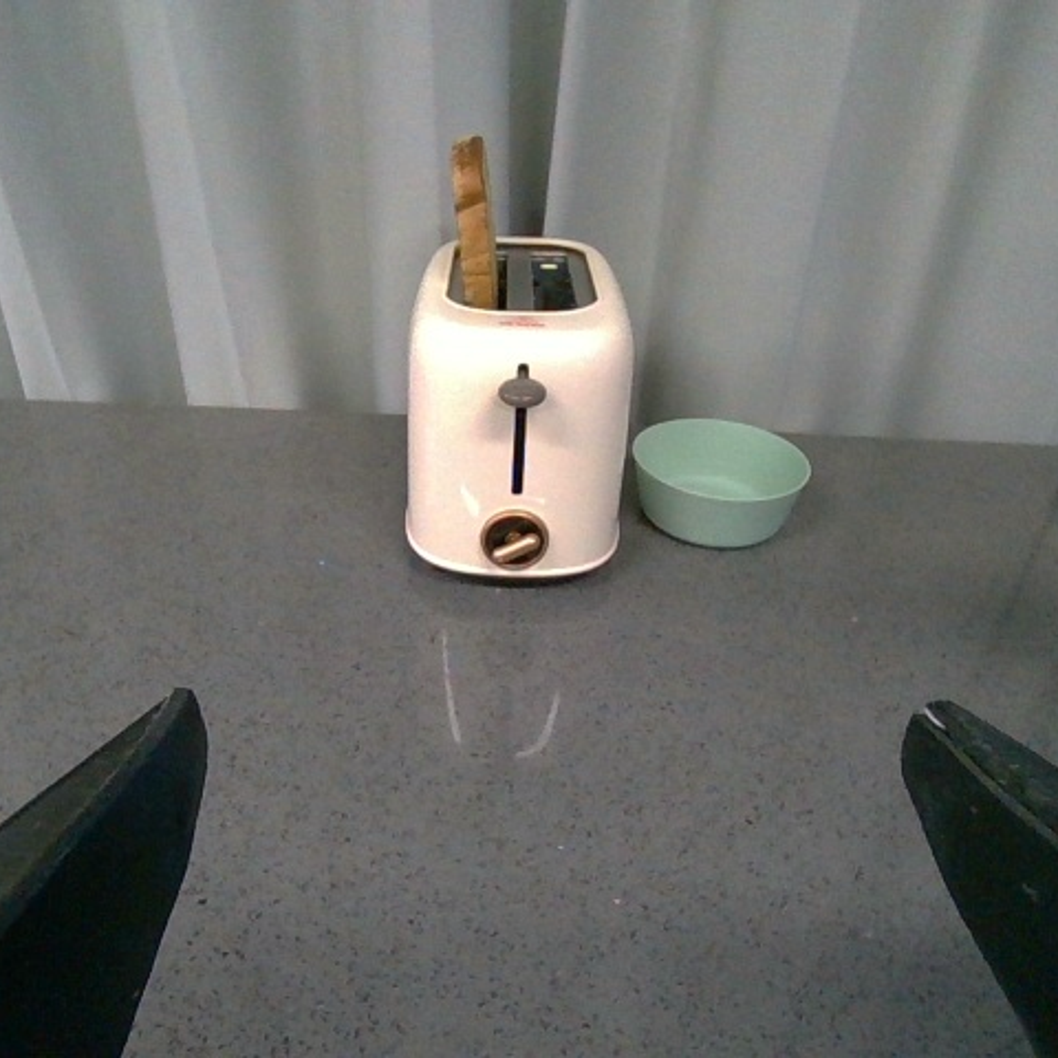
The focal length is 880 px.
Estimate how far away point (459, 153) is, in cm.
50.1
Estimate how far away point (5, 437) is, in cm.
73.0
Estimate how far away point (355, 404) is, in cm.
78.4
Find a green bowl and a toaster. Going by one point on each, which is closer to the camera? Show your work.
Green bowl: pixel (746, 468), depth ≈ 65.6 cm
Toaster: pixel (521, 384), depth ≈ 45.0 cm
Compare the depths: 45.0 < 65.6
Answer: toaster
